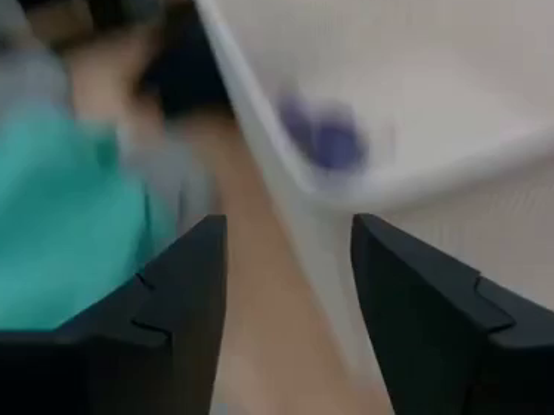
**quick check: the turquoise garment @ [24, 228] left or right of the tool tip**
Left.

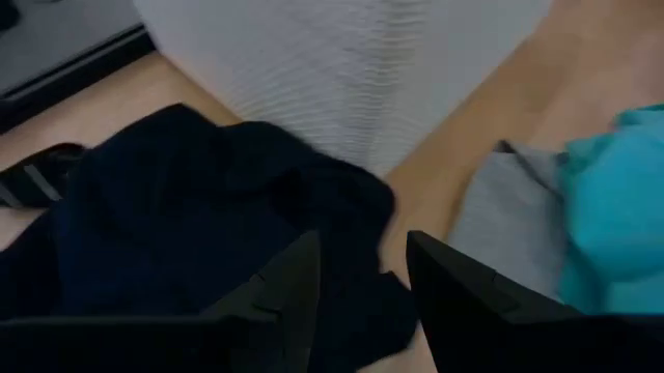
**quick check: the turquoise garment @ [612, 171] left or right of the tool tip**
Right.

